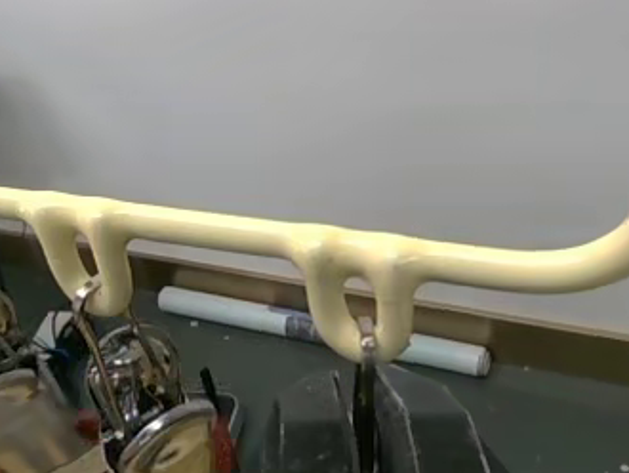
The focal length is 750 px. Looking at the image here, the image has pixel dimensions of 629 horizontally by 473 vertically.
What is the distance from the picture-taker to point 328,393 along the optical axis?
86 millimetres

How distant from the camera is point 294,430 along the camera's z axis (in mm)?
78

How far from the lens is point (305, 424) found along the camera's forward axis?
7.9cm

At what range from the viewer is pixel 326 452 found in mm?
74

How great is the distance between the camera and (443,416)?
0.265 ft

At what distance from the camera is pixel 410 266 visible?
9.9 cm

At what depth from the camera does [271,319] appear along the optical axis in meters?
1.223
